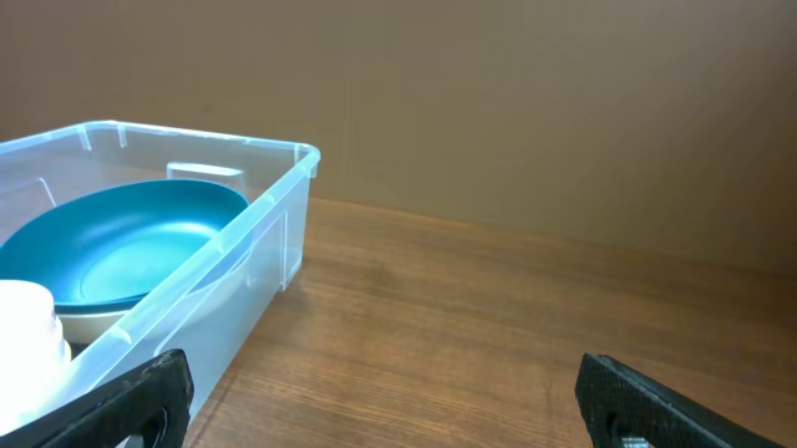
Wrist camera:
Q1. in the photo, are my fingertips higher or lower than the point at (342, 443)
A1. higher

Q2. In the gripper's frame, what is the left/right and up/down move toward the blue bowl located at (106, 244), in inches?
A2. left by 11.5 inches, down by 4.6 inches

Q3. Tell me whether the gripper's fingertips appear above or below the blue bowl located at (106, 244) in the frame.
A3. below

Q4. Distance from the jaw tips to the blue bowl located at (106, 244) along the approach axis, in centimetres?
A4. 28.3 centimetres

